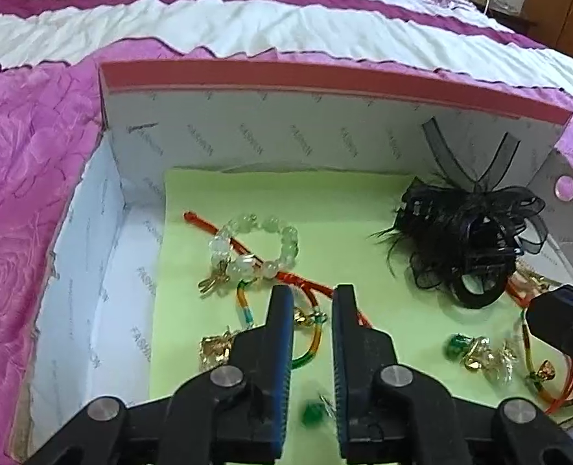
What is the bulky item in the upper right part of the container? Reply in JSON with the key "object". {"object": "fluffy black hair accessory with ribbon loops"}
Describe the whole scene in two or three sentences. An open box with white sides and a pale green lining sits on pink and white quilted fabric. Inside it are a pale beaded bracelet, red and multicoloured cords, small gold-coloured trinkets and a fluffy black hair accessory. Black gripper fingers reach in from the bottom of the picture.
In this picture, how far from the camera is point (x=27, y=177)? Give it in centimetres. 20.9 centimeters.
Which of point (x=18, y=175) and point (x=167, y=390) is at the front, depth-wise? Point (x=167, y=390).
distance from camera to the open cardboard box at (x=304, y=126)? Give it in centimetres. 19.5 centimeters.
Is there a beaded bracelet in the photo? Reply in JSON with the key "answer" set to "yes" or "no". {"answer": "yes"}
